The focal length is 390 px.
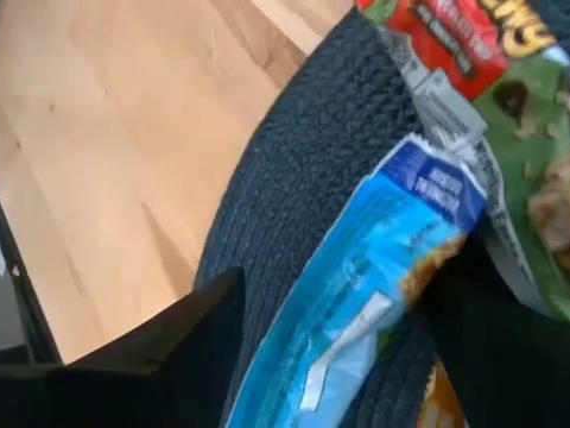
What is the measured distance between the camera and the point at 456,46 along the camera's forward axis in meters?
0.083

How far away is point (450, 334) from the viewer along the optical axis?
8.8 cm

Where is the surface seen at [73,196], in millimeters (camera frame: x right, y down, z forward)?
(-124, -10, 228)

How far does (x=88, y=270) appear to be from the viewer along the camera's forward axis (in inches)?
8.57

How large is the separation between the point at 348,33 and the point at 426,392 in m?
0.112

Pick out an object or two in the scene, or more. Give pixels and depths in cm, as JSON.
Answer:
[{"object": "blue-wrapped granola bar", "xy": [371, 296], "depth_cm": 9.1}, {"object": "red-and-green wrapper", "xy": [449, 29], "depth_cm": 8.4}, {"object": "green-wrapped bar", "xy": [561, 203], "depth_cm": 7.3}]

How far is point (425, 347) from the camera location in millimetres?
105

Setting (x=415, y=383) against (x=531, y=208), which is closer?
(x=531, y=208)

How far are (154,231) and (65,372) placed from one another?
0.152 m

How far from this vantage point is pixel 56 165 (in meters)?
0.241

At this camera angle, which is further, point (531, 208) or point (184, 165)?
point (184, 165)

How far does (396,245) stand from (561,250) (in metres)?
0.032

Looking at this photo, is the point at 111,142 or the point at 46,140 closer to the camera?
the point at 111,142

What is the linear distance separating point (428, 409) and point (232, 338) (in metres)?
0.058

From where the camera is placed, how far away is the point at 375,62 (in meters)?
0.120

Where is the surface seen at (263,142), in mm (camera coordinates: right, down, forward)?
(-8, -27, 145)

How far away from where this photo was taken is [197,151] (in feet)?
0.552

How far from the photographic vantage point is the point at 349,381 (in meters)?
0.099
